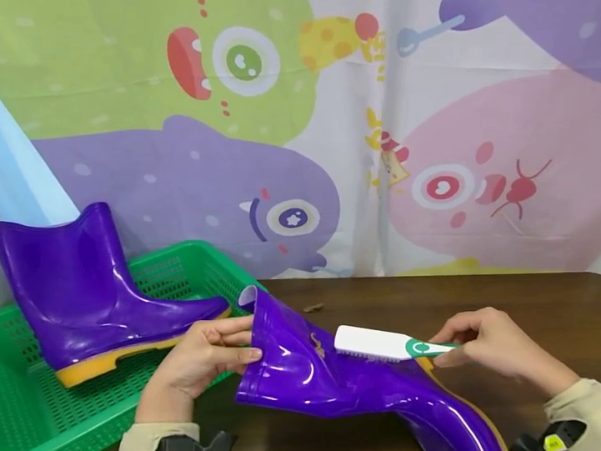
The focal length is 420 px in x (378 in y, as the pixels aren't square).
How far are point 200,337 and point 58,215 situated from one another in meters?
0.379

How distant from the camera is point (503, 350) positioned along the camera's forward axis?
0.383 m

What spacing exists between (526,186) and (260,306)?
0.439 metres

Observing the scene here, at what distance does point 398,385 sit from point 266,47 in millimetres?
446

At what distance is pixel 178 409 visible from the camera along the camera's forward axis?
1.362ft

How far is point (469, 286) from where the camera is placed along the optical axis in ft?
2.541

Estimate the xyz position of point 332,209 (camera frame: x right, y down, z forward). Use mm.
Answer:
(51, -26, 665)

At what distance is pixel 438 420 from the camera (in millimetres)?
423

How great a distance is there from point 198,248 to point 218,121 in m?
0.230

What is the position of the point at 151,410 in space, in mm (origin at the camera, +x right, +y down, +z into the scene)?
(-144, 199, 403)

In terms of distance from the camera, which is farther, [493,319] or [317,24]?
[317,24]

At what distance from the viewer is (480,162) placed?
0.579 m

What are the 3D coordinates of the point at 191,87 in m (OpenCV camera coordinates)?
(-0.133, -0.188, 0.546)

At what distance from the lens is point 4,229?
0.601 m

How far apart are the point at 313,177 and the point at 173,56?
0.242 meters

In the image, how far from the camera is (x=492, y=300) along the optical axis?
0.746m

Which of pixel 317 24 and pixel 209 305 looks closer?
pixel 317 24

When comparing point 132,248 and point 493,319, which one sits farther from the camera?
point 132,248

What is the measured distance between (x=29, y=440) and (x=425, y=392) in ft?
1.451

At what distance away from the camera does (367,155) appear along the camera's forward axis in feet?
1.957

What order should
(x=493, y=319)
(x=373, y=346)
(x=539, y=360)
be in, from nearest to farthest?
(x=539, y=360) → (x=493, y=319) → (x=373, y=346)

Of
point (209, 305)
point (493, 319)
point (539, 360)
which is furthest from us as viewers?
point (209, 305)

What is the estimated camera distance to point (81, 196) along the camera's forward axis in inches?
26.16
